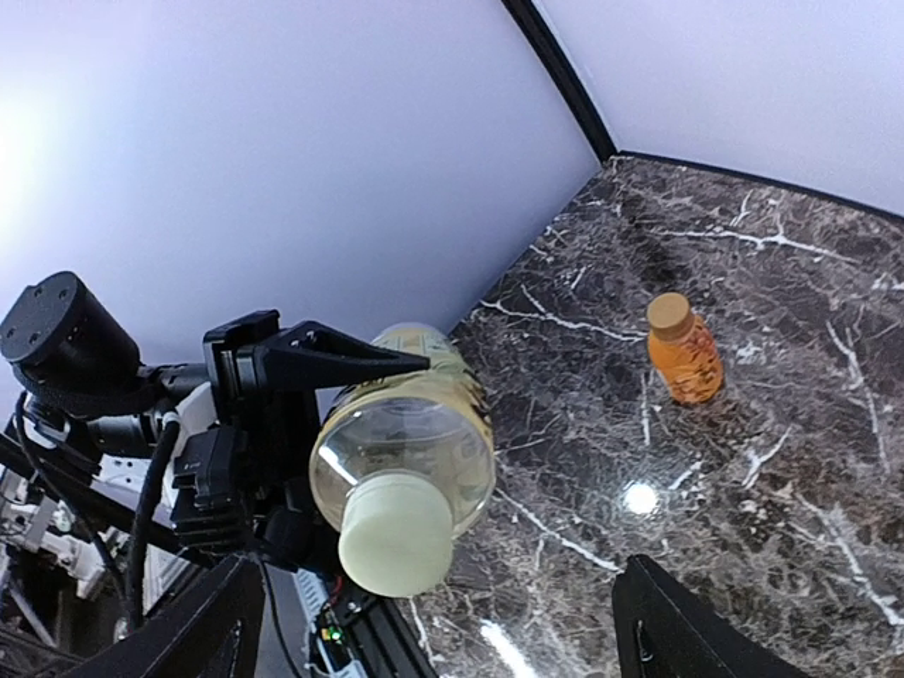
Q: If a strip of tape covers one side edge of the picture far enough to hide the squat orange juice bottle located at (682, 345) but not the close-up bottle located at (377, 483), which edge is it on: right or left?
A: right
Q: If one sentence says the squat orange juice bottle located at (682, 345) is not left of centre and another says the squat orange juice bottle located at (682, 345) is not right of centre, which sentence is wrong, the first or the second?
A: the second
Q: Leaving out the nearer of the close-up bottle located at (377, 483) and the squat orange juice bottle located at (682, 345) to the camera, is the squat orange juice bottle located at (682, 345) the one left?
A: yes
Q: If a second camera were placed far out along the first camera's view direction, facing back at it, which object would it see as closer, the close-up bottle located at (377, 483) or the squat orange juice bottle located at (682, 345)?
A: the squat orange juice bottle
Q: Which of the squat orange juice bottle located at (682, 345) or the close-up bottle located at (377, 483) sits with a smaller gap to the image's upper border?
A: the squat orange juice bottle
